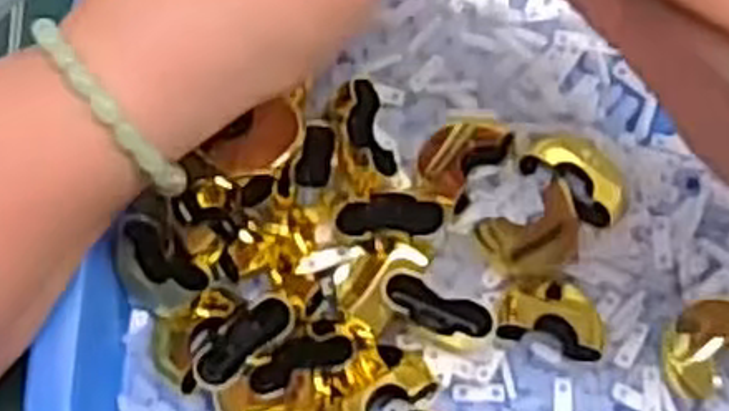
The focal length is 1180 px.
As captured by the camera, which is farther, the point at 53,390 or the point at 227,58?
the point at 53,390

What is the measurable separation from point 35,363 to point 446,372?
108 millimetres

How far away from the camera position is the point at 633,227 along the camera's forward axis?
33.2 cm

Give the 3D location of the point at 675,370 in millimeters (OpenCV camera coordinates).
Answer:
(82, 44, 326)

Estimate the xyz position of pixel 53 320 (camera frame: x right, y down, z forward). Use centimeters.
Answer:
(-7.9, 3.0, 29.6)

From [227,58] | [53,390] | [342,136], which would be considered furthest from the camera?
[342,136]

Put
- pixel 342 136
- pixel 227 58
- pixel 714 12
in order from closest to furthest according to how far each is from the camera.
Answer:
pixel 714 12 → pixel 227 58 → pixel 342 136

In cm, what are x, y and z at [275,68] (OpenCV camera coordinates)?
(-2.0, -3.1, 26.8)

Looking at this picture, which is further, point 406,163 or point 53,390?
point 406,163

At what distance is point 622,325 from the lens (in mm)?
329

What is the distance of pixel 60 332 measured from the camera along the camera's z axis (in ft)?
0.973

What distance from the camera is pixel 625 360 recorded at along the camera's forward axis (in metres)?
0.327

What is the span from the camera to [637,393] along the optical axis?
1.067ft

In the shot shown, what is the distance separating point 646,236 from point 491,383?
0.193ft

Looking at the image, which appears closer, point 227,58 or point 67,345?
point 227,58

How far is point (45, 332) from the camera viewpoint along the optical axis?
0.967ft

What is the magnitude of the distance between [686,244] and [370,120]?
0.305 ft

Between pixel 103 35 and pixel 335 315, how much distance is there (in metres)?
0.107

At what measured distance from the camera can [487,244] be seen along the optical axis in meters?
0.326

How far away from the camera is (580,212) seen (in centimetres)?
32.9

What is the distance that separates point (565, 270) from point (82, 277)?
5.20 inches

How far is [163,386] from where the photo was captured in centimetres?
31.7

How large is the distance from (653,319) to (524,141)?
0.194 ft
